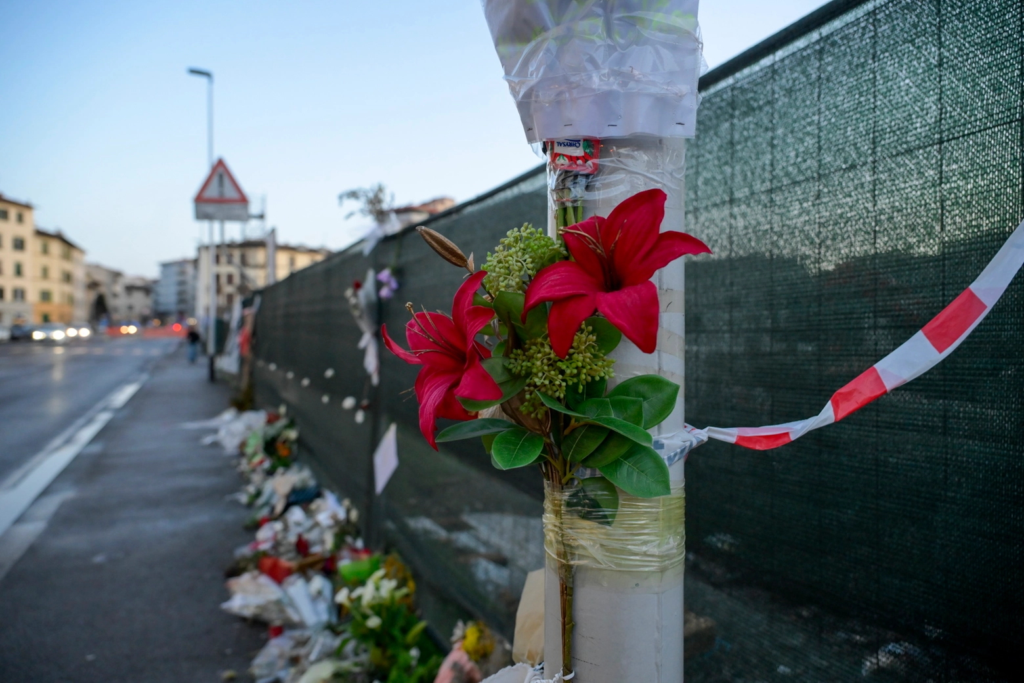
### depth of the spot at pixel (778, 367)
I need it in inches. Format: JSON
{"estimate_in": 41.2}

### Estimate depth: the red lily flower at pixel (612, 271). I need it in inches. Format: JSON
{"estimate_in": 28.5}

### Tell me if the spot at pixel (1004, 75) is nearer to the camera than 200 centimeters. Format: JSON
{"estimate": true}

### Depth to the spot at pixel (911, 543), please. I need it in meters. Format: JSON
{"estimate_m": 0.889}

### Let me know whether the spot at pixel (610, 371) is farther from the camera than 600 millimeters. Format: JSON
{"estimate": true}

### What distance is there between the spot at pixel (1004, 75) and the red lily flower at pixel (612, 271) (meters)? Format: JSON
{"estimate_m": 0.451}

